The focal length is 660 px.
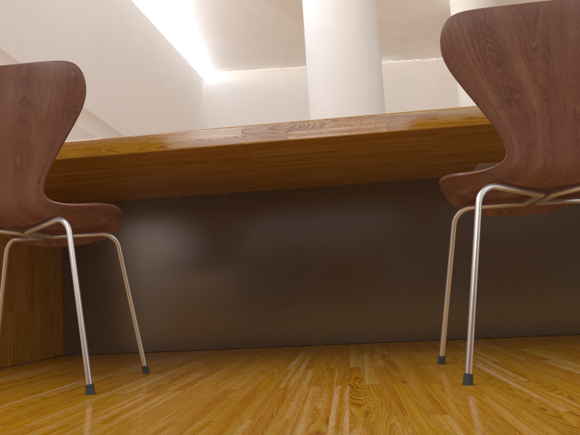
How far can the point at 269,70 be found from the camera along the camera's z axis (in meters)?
8.23

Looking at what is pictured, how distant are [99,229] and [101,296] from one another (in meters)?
0.83

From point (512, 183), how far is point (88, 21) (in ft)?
12.5

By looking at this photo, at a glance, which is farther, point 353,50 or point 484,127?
point 353,50

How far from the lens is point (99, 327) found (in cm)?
238

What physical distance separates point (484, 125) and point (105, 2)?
3868 mm

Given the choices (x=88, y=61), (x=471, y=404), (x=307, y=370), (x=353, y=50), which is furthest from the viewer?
(x=88, y=61)

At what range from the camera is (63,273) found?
242 centimetres

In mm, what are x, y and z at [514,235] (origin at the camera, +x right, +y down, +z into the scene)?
(763, 62, 2287)

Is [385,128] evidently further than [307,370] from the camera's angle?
Yes

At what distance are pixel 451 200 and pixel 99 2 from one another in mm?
3867

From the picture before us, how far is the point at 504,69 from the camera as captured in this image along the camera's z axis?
1.25 meters

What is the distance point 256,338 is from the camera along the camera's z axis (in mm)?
2325

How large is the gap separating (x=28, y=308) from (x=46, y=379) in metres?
0.63

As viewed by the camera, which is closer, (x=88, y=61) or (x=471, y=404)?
(x=471, y=404)

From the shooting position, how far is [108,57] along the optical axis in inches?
187

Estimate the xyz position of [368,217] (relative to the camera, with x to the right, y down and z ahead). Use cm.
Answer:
(28, 0, 234)

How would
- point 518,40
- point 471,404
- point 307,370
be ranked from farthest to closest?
point 307,370 > point 518,40 > point 471,404

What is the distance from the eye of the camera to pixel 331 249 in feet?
7.67

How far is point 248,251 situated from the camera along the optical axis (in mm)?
2365

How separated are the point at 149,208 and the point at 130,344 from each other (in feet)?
1.63

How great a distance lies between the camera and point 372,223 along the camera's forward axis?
2336mm

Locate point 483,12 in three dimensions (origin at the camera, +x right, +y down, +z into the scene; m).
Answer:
(0.36, -0.38, 1.25)
